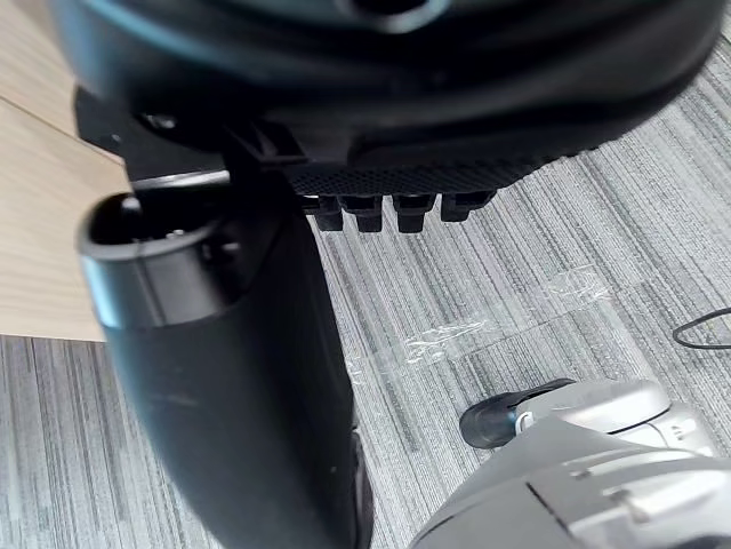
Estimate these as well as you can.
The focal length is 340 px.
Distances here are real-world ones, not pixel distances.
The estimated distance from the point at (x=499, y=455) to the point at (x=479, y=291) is 18.1 inches.
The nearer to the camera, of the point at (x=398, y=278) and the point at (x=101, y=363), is the point at (x=398, y=278).
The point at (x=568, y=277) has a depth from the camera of 22.7 inches.
